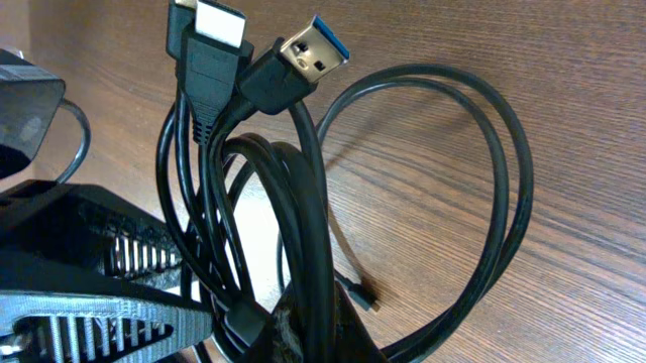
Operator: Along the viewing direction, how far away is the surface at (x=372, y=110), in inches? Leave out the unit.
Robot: 9.2
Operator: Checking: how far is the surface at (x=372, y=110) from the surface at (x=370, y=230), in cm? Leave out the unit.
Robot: 8.8
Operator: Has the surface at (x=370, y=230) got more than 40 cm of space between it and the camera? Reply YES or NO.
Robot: NO
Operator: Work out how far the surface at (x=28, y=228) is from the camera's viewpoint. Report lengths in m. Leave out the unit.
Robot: 0.131
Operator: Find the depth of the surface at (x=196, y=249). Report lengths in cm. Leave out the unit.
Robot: 14.1
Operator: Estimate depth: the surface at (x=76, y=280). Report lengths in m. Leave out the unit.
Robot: 0.113
